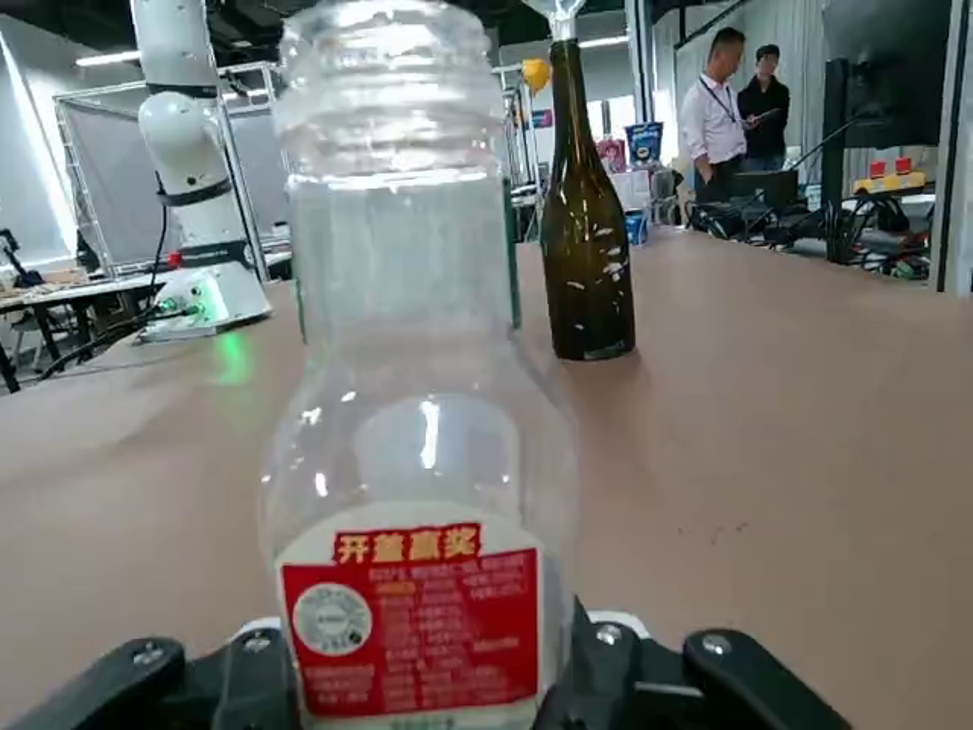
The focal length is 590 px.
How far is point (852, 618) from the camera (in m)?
0.229
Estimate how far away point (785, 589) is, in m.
0.249
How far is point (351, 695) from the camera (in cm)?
9.4
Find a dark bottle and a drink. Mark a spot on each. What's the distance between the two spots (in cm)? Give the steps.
Dark bottle: at (583, 227), depth ≈ 55.4 cm
Drink: at (420, 495), depth ≈ 9.0 cm
Gap in the image plane ≈ 18.1 cm
Depth gap = 55.4 - 9.0 = 46.4 cm
Distance = √(gap in the image plane² + depth gap²) = √(18.1² + 46.4²) = 49.8 cm
